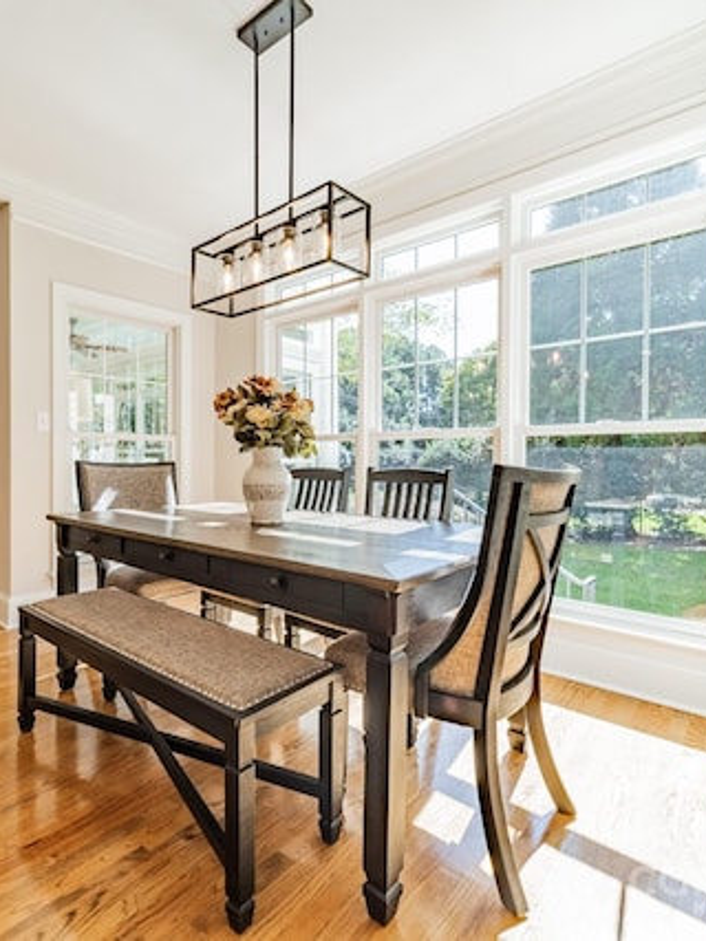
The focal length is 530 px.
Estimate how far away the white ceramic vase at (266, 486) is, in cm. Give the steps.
Endpoints: (266, 446), (266, 526)
Real span ≈ 31.2 cm
Span in the image = 526 - 446 = 80 px
Distance = focal length × real span / span in the image = 530 × 31.2 / 80 = 206.7 cm
